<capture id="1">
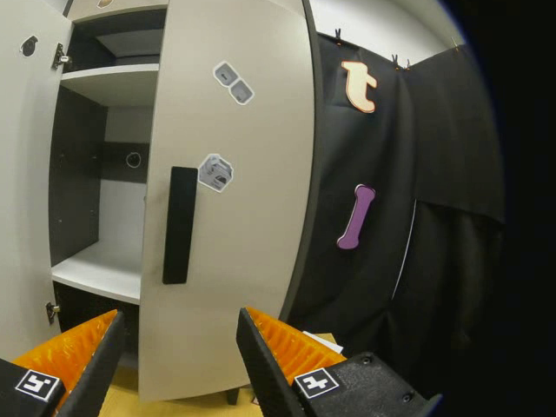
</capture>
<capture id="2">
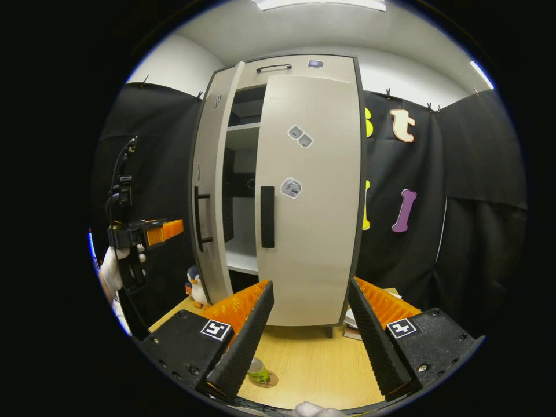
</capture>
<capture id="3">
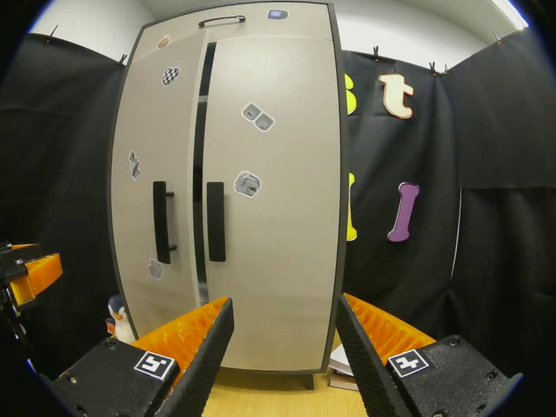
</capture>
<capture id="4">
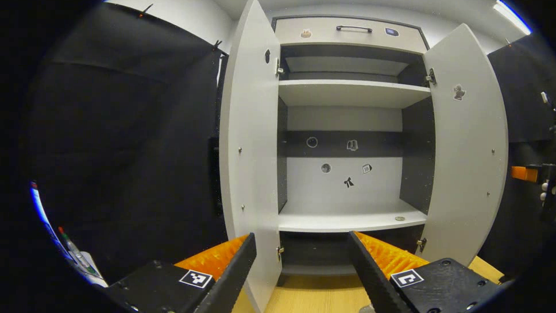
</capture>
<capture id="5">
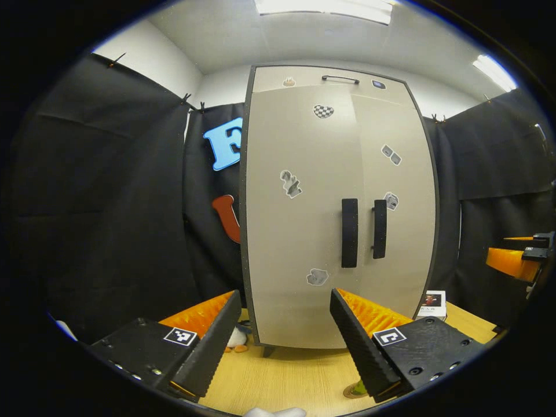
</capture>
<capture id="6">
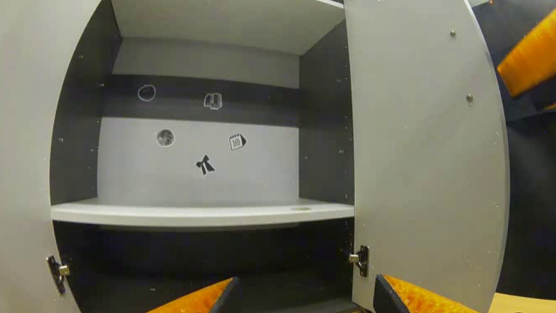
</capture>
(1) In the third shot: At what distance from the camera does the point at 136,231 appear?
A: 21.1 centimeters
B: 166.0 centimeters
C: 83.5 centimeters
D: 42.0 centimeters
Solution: D
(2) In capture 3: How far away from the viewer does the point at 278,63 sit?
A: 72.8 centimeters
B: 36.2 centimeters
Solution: B
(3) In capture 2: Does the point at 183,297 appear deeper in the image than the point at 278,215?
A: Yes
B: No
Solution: A
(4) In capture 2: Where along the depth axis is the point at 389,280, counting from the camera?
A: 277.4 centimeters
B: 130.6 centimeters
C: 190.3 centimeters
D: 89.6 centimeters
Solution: D
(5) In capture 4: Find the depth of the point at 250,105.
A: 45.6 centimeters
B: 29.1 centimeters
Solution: B
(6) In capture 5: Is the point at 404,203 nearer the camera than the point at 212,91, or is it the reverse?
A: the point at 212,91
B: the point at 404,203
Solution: B
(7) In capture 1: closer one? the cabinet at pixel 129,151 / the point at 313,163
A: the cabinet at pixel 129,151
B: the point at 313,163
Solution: B
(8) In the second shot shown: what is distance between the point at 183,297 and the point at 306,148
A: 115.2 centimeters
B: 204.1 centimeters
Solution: A
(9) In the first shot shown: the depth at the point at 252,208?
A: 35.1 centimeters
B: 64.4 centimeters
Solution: A
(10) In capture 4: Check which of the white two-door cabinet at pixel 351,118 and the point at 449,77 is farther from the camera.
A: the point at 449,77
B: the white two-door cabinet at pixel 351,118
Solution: B
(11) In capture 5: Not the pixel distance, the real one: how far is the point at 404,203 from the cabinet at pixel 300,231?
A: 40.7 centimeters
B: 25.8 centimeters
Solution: B
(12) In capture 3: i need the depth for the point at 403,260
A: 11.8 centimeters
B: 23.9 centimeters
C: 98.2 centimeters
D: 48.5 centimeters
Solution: C
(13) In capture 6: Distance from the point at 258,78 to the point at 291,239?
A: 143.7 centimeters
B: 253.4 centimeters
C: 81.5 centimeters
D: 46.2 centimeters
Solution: D
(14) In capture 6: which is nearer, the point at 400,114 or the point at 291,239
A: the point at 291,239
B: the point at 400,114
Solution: B
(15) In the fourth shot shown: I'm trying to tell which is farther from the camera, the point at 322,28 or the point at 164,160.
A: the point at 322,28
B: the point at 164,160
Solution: B
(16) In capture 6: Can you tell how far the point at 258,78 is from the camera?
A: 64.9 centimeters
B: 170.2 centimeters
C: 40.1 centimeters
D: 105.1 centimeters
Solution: A
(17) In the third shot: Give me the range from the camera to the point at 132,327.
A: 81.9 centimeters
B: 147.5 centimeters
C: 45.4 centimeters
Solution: C
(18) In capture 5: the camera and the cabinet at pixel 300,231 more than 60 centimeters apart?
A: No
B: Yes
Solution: A
